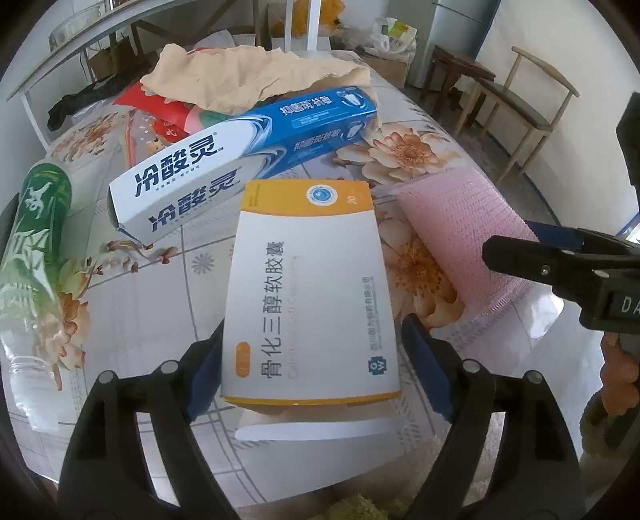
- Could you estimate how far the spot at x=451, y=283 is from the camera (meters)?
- That's 0.145 meters.
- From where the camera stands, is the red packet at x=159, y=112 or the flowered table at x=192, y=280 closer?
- The flowered table is closer.
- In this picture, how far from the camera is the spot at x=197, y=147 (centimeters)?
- It's about 12.4 centimeters away.
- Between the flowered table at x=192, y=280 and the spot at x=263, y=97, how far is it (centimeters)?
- It's about 14.1 centimeters.
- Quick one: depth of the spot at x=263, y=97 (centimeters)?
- I'd say 15.6 centimeters.
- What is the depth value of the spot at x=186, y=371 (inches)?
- The camera is 2.7 inches from the spot at x=186, y=371.
